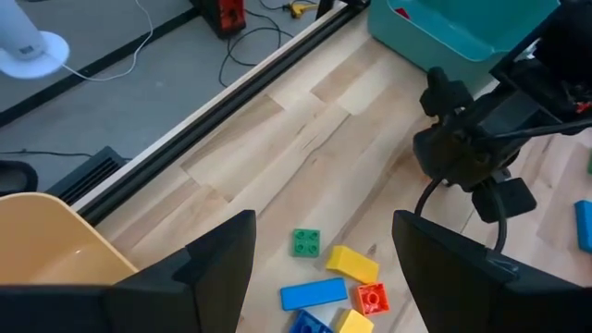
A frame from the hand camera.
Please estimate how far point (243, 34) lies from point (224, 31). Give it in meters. Close to 0.121 m.
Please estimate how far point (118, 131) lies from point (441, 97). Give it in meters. Close to 1.377 m.
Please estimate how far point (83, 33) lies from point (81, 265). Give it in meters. Close to 1.689 m.
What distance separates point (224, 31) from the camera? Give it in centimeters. 157.5 cm.
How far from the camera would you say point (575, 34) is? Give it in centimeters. Roughly 21.4 cm.
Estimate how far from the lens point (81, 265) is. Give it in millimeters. Roughly 335 mm from the viewpoint.
